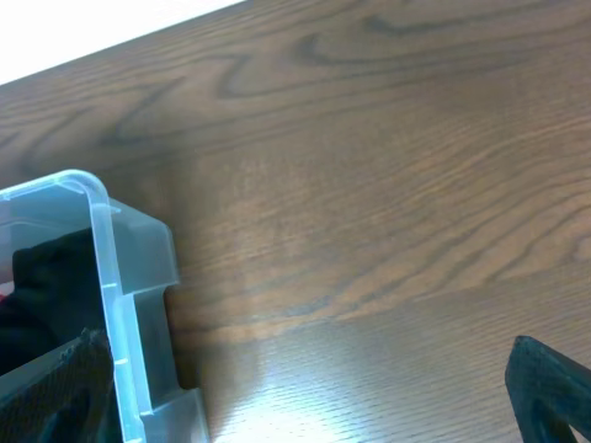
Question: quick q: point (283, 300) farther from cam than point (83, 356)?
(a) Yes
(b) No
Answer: a

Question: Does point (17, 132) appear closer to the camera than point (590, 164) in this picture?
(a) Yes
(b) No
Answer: b

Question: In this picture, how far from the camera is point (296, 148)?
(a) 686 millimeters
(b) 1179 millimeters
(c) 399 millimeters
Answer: c

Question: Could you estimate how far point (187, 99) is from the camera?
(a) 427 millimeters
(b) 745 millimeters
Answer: a

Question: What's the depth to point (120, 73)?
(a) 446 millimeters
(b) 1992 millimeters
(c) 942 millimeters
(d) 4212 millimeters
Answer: a

